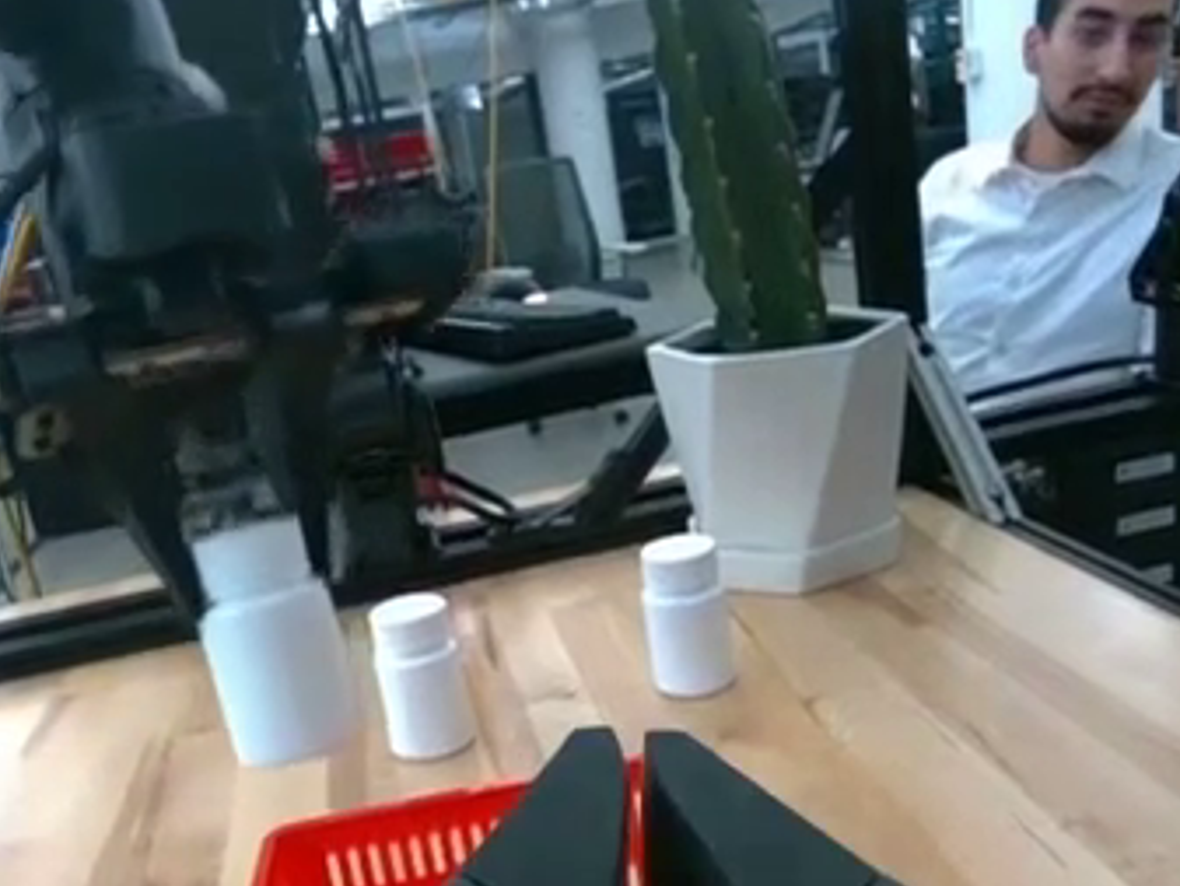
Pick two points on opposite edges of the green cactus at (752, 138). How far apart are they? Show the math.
True span ≈ 6.1 cm
Edge pixels: (680, 154), (793, 130)
Apparent span = sqrt((793 - 680)^2 + (154 - 130)^2) = 116 px
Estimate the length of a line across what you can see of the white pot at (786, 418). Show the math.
True span ≈ 12.8 cm
Edge pixels: (781, 351), (806, 591)
Apparent span = sqrt((806 - 781)^2 + (591 - 351)^2) = 241 px
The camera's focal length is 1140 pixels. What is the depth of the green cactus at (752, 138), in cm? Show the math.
Distance = focal length * true span / apparent span = 1140 * 6.1 / 116 = 59.9 cm
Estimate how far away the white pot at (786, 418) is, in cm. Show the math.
Distance = focal length * true span / apparent span = 1140 * 12.8 / 241 = 60.5 cm
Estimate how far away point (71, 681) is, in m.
0.689
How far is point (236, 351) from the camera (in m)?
0.309
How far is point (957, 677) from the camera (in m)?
0.505
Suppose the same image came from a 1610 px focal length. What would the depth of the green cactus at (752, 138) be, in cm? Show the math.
Distance = focal length * true span / apparent span = 1610 * 6.1 / 116 = 84.7 cm
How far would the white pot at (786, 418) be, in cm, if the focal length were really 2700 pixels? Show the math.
Distance = focal length * true span / apparent span = 2700 * 12.8 / 241 = 143.4 cm
